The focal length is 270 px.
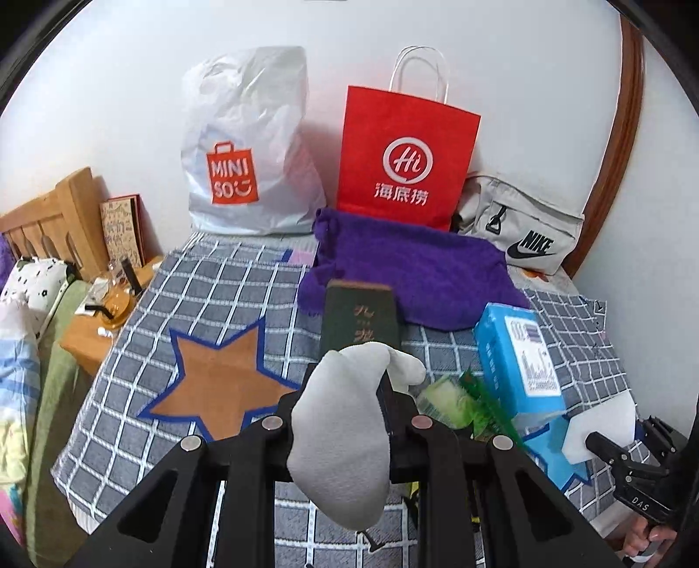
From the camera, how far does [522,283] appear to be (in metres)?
0.466

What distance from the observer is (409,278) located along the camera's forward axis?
16.40 inches

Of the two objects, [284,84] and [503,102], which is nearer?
[284,84]

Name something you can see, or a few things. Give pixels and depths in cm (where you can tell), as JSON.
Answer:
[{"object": "pale grey soft cloth", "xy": [341, 437], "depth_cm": 7.2}, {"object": "dark green tin", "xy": [361, 323], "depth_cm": 26.3}, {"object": "checked bedspread", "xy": [210, 297], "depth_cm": 34.3}, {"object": "sponge", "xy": [599, 424]}]

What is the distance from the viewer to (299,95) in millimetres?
287

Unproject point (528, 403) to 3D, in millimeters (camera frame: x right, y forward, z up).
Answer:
(192, 220, -106)

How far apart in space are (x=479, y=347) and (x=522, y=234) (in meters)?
0.294

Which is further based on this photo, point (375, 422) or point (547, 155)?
point (547, 155)

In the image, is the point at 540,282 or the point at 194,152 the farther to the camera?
the point at 540,282

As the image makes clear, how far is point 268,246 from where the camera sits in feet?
1.428

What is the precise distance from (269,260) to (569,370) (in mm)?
513

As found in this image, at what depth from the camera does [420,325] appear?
35.2 cm

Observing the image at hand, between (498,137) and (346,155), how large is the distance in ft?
1.183

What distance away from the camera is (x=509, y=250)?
47.8 centimetres

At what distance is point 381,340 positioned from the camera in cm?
25.3

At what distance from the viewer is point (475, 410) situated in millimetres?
242

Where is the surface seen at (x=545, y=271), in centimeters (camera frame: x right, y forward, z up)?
(47.4, 50.3, 7.6)
